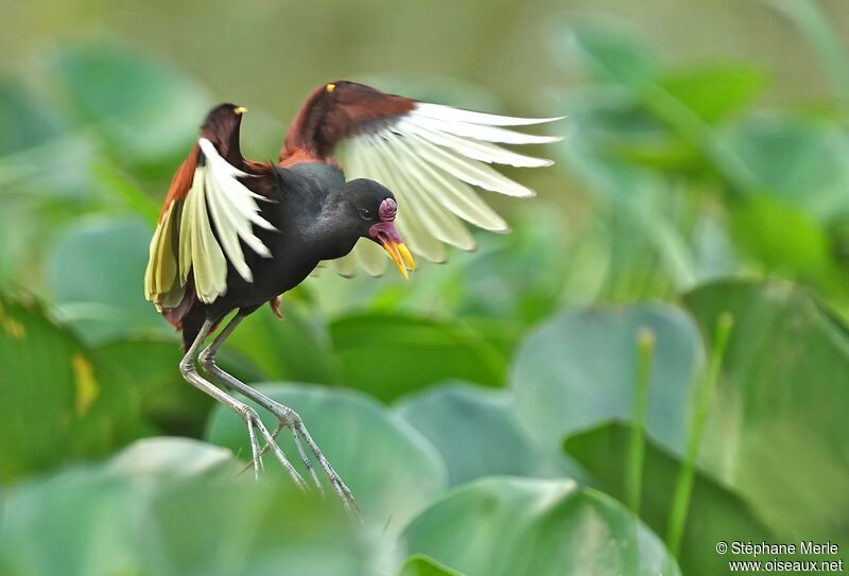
* **the wattled jacana at <316, 221> vs the green leaf at <351, 450> closest:** the wattled jacana
* **distance from camera to the plant stem at <696, 433>:** 1.12 m
* **camera range to the spot at <371, 117>:** 0.96 m
* **camera depth of the spot at <88, 276>:** 1.58 m
